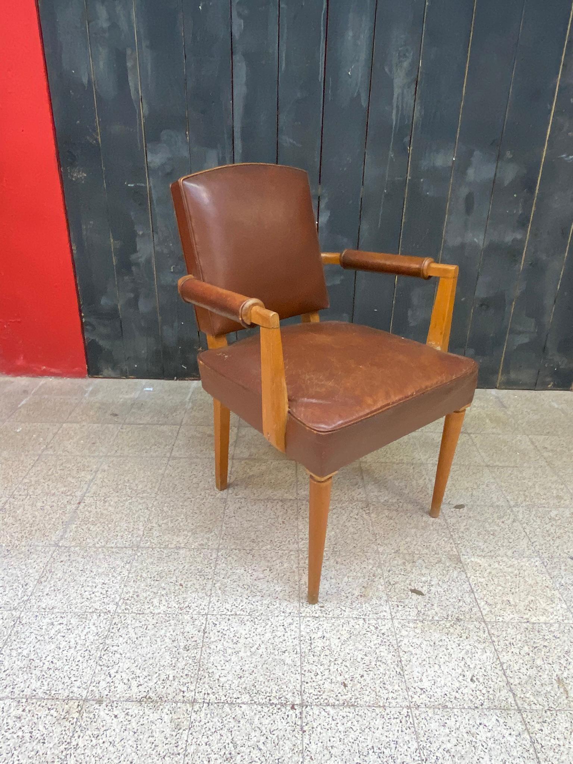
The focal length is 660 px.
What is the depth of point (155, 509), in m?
1.735
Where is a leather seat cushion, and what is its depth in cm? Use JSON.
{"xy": [343, 387], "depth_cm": 137.9}
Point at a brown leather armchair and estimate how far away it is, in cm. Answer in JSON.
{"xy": [309, 356], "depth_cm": 150.9}
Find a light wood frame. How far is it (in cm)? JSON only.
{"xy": [280, 405], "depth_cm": 133.2}
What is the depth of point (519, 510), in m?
1.749
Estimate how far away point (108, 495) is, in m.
1.784
